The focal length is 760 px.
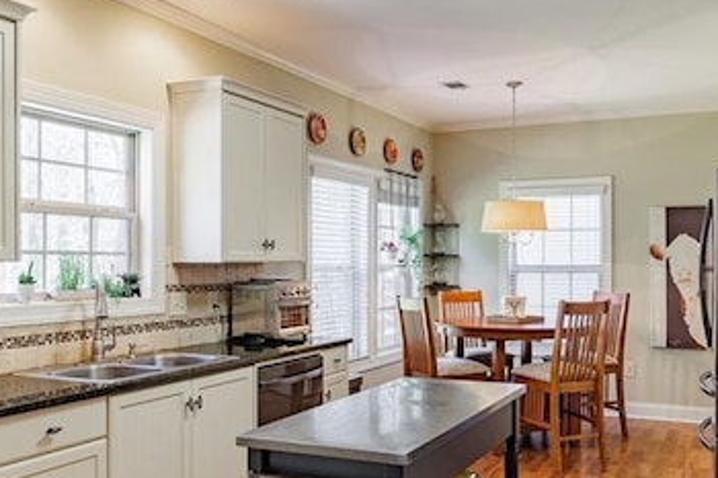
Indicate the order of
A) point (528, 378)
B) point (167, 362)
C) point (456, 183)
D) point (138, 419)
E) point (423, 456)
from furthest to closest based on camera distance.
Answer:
point (456, 183)
point (528, 378)
point (167, 362)
point (138, 419)
point (423, 456)

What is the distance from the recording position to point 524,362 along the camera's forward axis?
5762mm

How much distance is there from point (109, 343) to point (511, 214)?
3.23 meters

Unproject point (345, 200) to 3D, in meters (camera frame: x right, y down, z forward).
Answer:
(-0.10, -0.29, 5.67)

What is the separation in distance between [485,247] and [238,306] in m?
3.33

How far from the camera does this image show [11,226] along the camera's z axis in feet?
9.13

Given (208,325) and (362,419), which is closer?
(362,419)

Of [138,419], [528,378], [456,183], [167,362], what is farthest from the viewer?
[456,183]

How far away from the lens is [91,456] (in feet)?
8.89

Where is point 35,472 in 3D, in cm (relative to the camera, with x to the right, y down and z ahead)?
(-106, 77, 249)

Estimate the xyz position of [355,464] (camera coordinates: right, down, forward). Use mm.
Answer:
(-7, 579, 1928)

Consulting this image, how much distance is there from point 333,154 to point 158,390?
2.80 metres

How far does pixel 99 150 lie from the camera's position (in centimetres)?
364

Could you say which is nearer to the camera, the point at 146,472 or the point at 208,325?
the point at 146,472

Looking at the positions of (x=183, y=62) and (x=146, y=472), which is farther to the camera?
(x=183, y=62)

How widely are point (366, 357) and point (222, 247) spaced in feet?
7.48

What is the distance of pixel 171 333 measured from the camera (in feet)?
12.6

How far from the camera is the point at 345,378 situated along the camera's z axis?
4.37 meters

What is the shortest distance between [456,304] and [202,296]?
9.26 ft

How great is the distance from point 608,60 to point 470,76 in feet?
3.05

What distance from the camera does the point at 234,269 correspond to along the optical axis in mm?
4327

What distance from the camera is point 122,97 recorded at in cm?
361

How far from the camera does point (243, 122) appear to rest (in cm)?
400
